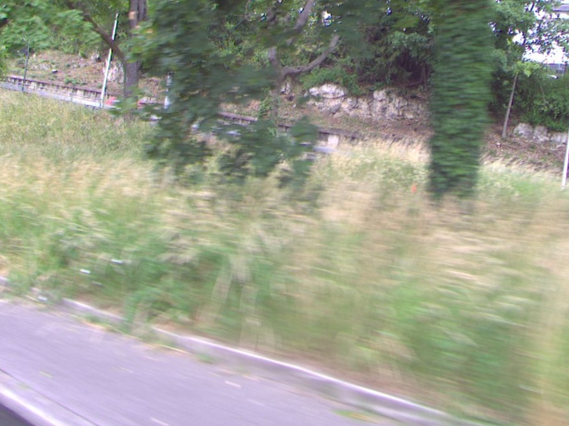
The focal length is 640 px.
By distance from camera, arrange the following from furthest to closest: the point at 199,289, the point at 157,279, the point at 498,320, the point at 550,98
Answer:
the point at 550,98 > the point at 199,289 > the point at 157,279 > the point at 498,320

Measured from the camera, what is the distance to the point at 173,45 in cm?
934

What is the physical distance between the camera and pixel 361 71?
45865 mm

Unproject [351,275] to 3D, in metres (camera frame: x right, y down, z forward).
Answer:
(0.55, 0.49, 5.20)

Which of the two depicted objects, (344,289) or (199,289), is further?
(199,289)

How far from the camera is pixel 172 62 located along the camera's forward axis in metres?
10.1

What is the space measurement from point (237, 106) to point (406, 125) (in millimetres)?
33321

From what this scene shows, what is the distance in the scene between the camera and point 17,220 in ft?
28.2

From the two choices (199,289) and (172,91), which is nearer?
(199,289)

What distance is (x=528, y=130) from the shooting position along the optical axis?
40890 mm

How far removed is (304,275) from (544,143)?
38.7m

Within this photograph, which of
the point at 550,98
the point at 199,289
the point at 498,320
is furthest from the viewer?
the point at 550,98

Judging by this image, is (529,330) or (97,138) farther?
(97,138)

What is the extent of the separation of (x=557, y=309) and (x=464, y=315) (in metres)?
0.69

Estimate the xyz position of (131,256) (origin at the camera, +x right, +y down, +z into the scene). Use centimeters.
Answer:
(-143, 39, 608)

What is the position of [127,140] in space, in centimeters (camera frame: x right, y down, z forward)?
(-662, -295, 2736)

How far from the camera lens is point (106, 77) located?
159 feet

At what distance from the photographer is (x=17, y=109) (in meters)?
30.6

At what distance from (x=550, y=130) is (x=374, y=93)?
38.0ft

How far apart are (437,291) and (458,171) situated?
4542mm

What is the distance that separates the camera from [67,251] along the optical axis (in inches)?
270

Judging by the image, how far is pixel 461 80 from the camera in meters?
8.56

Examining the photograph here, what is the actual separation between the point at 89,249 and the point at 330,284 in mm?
2795
